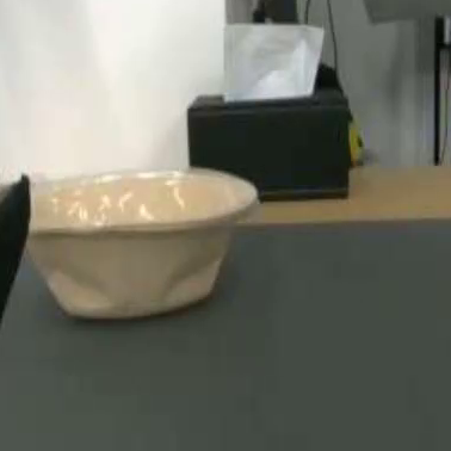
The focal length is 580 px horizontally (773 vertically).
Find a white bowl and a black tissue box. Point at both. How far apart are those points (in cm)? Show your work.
White bowl: pixel (122, 245), depth ≈ 42.5 cm
Black tissue box: pixel (289, 146), depth ≈ 71.4 cm
Gap across the image ≈ 18.2 cm
Depth gap = 71.4 - 42.5 = 28.9 cm
Straight-line distance = √(gap across the image² + depth gap²) = √(18.2² + 28.9²) = 34.2 cm
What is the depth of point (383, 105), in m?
2.89
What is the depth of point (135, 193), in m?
0.54
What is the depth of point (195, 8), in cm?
85.3
